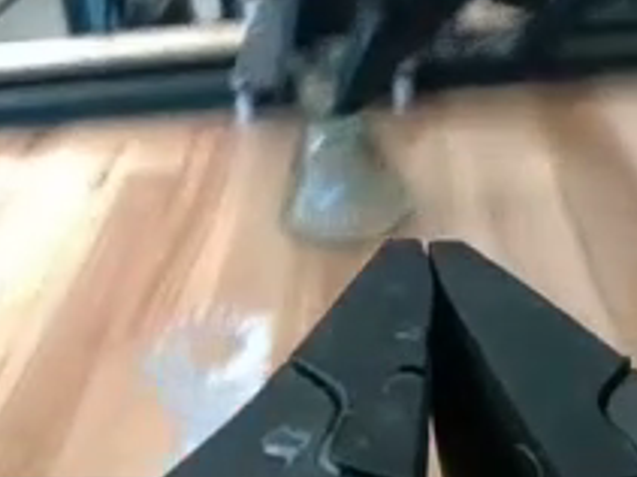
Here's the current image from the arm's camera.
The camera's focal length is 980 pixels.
- Let me know the depth of the spot at pixel (324,448). (in cm) Round it.
- 6 centimetres.
- Let me know the depth of the spot at pixel (321,128). (in cm) Round it.
- 53 centimetres.
- Let me know the depth of the spot at pixel (236,224). (in cm) Round it.
- 55 centimetres.
